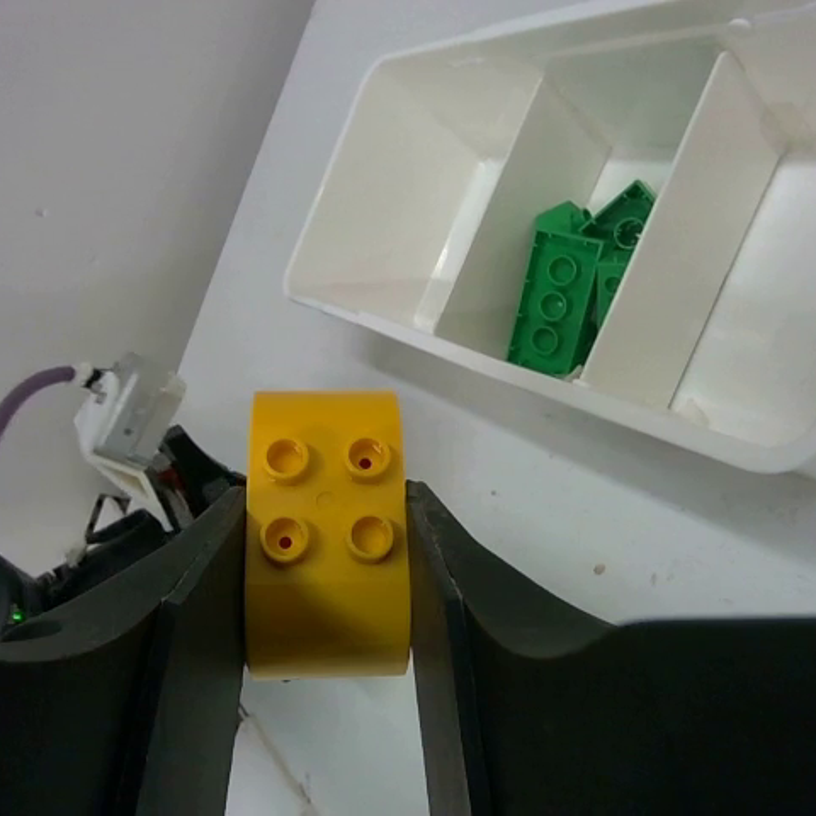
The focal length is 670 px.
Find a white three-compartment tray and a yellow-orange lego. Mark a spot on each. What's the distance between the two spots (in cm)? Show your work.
White three-compartment tray: pixel (747, 344), depth: about 25.9 cm
Yellow-orange lego: pixel (327, 548), depth: about 12.8 cm
Gap across the image: about 16.6 cm
Depth gap = 25.9 - 12.8 = 13.1 cm
Straight-line distance = sqrt(gap across the image^2 + depth gap^2) = sqrt(16.6^2 + 13.1^2) = 21.1 cm
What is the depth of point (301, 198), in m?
0.592
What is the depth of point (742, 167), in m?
0.250
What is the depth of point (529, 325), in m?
0.306
